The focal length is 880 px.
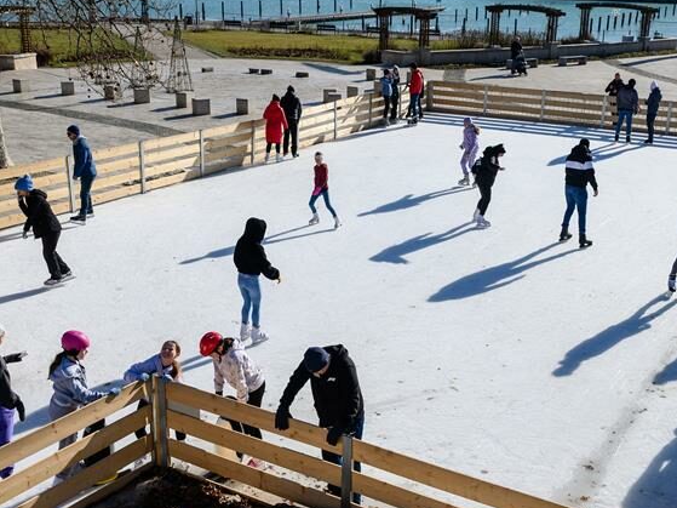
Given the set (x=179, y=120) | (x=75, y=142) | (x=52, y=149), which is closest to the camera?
(x=75, y=142)

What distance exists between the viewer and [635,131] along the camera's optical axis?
2390cm

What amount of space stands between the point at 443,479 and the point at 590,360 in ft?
14.6

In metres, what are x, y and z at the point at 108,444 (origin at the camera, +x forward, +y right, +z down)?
(6.75, -1.79, 1.48)

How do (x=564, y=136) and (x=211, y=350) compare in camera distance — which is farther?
(x=564, y=136)

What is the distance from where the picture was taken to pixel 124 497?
6.82m

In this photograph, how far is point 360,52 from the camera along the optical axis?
4324 cm

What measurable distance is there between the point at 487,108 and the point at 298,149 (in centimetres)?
743

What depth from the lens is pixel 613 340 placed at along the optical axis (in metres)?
10.3

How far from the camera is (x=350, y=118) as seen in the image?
899 inches

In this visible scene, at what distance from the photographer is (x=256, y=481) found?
6722mm

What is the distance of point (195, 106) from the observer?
26201 mm

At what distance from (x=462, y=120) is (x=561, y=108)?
2852mm

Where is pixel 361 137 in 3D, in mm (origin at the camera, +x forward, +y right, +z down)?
(22495, 578, -2932)

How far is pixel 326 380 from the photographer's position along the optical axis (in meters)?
6.48

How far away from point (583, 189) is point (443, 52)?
1042 inches

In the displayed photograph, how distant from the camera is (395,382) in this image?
9.10m

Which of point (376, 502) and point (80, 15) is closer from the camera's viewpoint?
point (376, 502)

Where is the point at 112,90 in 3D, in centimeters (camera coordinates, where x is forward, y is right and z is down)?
(2819, -720, -518)

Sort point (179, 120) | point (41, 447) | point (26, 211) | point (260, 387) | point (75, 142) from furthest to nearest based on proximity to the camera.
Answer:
point (179, 120), point (75, 142), point (26, 211), point (260, 387), point (41, 447)

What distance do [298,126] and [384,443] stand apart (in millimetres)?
13418

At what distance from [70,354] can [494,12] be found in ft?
128

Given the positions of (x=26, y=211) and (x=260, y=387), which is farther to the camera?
(x=26, y=211)
